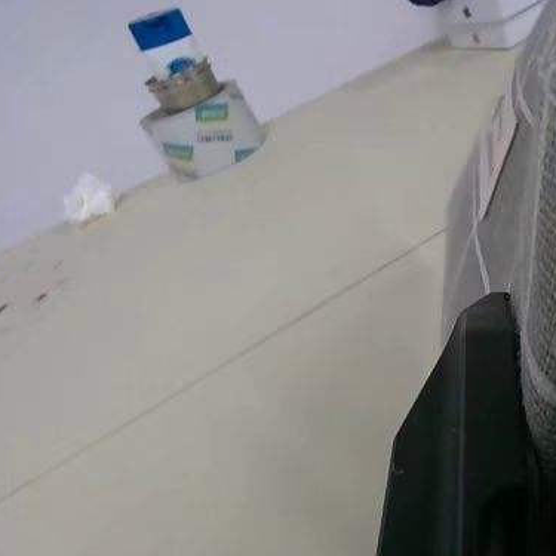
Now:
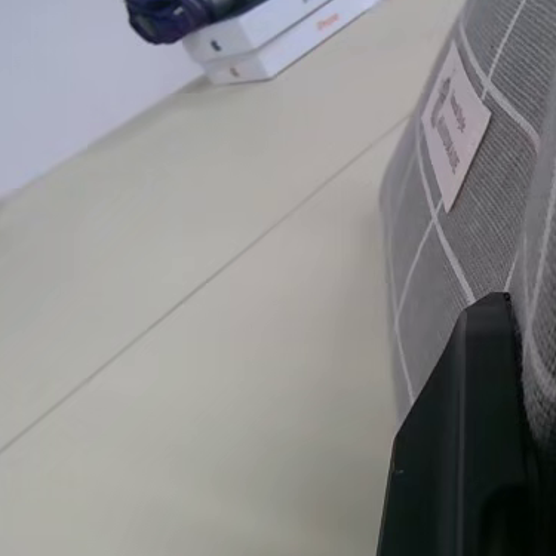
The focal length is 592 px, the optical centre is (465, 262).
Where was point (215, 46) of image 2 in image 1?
[466, 13]
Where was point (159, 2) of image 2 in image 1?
out of view
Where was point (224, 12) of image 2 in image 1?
out of view
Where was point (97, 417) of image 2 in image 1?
[385, 300]
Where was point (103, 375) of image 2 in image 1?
[385, 271]
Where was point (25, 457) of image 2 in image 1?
[330, 318]
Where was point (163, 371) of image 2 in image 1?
[438, 276]
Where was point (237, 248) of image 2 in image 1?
hidden
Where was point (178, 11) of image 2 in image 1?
out of view
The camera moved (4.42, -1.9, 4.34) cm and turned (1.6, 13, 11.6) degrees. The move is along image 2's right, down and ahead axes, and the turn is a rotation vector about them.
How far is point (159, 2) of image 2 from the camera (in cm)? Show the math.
Same point in image 1: out of view, so can't triangulate
Estimated depth ≈ 46.8 cm
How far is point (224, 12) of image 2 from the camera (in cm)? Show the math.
Same point in image 1: out of view, so can't triangulate
Estimated depth ≈ 50.3 cm
